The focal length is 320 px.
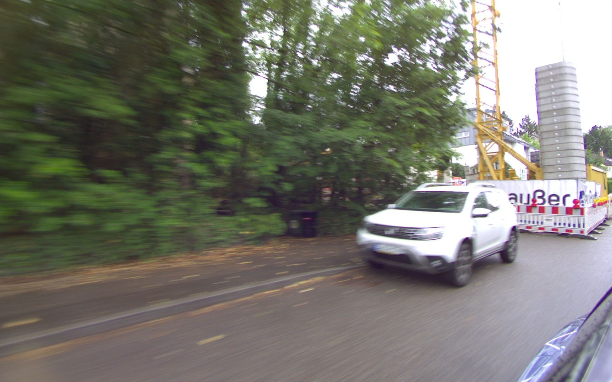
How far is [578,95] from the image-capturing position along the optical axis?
1303 centimetres

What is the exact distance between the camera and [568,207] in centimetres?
1086

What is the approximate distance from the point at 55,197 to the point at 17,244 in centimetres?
95

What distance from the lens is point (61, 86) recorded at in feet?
15.7

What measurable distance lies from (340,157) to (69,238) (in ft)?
21.0

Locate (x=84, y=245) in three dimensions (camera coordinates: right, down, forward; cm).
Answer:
(-386, 99, 563)

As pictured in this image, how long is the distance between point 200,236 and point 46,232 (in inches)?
108

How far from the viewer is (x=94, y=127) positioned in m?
10.4

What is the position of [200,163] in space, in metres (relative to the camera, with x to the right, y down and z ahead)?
(-2.28, -0.52, 7.09)

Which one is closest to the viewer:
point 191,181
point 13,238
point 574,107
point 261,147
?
point 13,238

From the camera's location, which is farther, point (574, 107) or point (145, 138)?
point (574, 107)

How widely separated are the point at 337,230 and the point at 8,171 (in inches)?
322

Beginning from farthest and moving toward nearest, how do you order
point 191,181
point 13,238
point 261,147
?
point 261,147, point 191,181, point 13,238

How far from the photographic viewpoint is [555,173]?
1310 cm

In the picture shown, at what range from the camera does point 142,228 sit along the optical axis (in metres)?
6.18

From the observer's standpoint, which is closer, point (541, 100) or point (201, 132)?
point (201, 132)

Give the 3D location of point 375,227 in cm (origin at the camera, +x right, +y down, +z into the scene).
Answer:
(127, 67, 548)

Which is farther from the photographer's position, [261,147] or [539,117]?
[539,117]

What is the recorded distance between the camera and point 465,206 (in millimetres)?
5540

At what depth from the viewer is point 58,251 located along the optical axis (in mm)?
5394

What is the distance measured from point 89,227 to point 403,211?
19.3 feet

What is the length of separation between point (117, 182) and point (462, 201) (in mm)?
6385

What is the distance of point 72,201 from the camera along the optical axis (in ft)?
17.0
